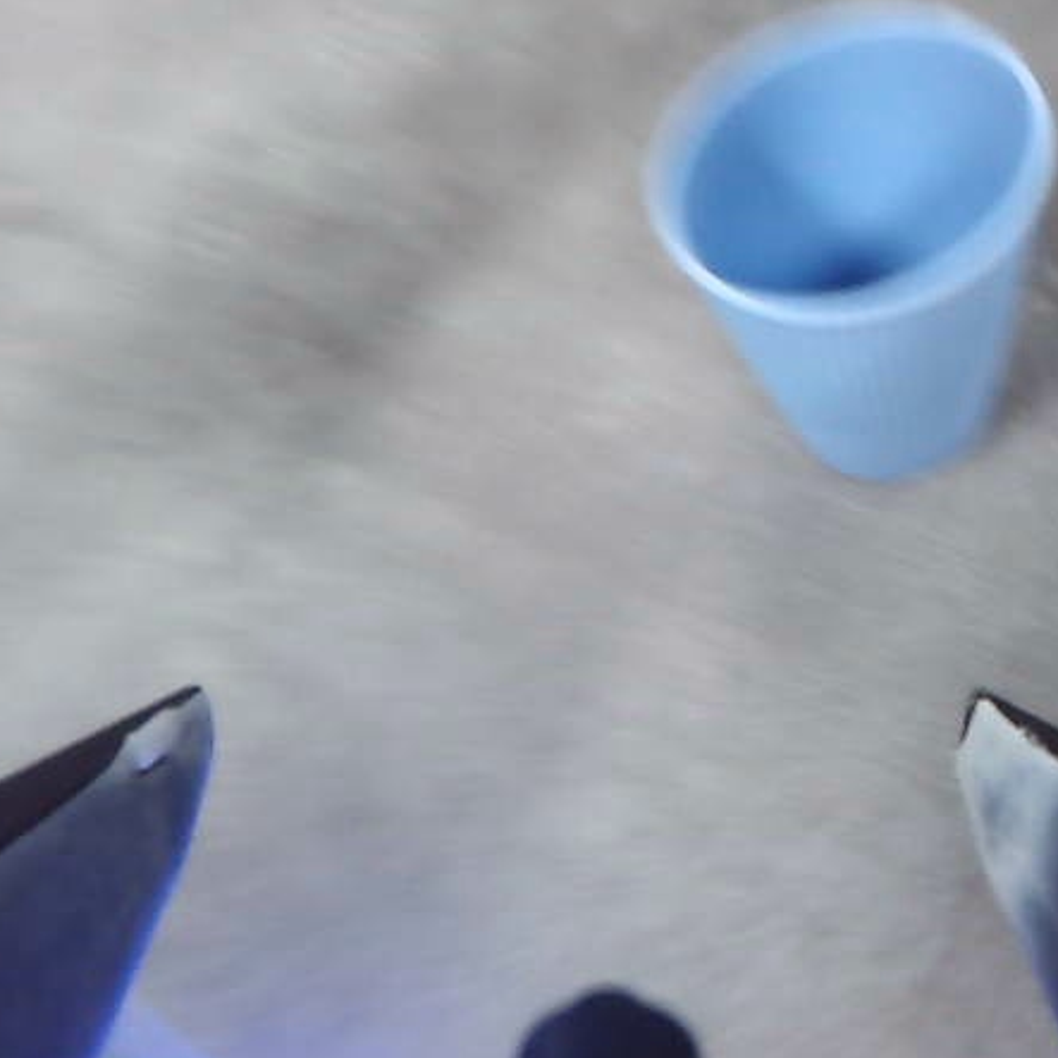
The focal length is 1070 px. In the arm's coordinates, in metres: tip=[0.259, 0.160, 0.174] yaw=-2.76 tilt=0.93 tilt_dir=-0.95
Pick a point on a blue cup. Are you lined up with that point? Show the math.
Blue cup: at (851, 175)
Where the gripper would land, going straight down: (780, 926)
Error right in the image ~ 0.043 m
Error up in the image ~ 0.156 m
Image right, in the arm's axes = (cos(yaw), sin(yaw)) = (cos(-2.76), sin(-2.76)) = (-0.928, -0.372)
Image up, in the arm's axes = (-sin(yaw), cos(yaw)) = (0.372, -0.928)
Move = error right * image right + error up * image up = 0.043 * (-0.928, -0.372) + 0.156 * (0.372, -0.928) = (0.018, -0.161) m
Goal = tip + move = (0.259, 0.160) + (0.018, -0.161) = (0.277, -0.001) m
Length of the move = sqrt(0.018**2 + (-0.161)**2) = 0.162 m
Lined up (within 0.02 m)? 0.162 >= 0.02, so no
